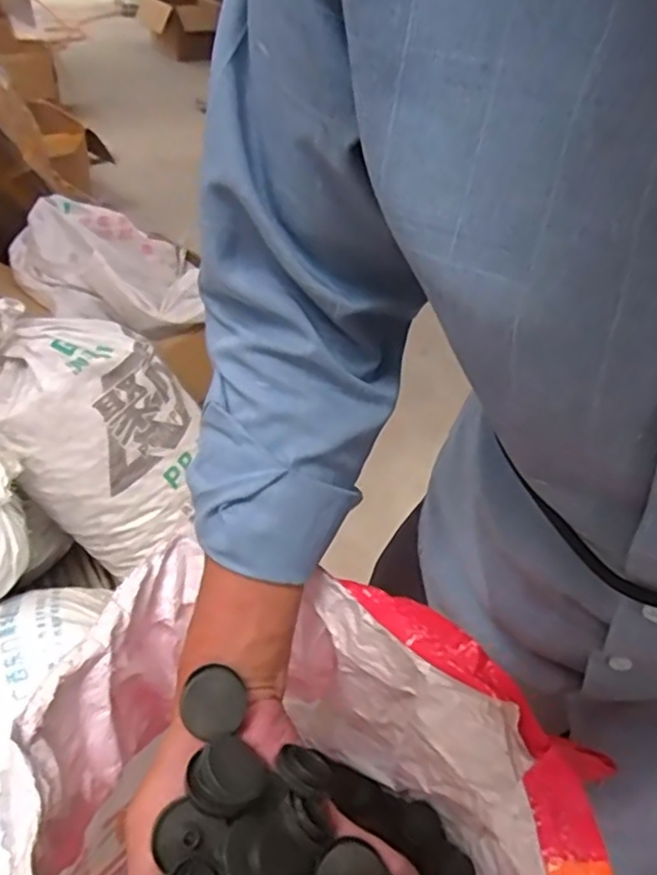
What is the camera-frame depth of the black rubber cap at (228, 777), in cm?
31.3
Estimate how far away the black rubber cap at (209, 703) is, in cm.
33.4
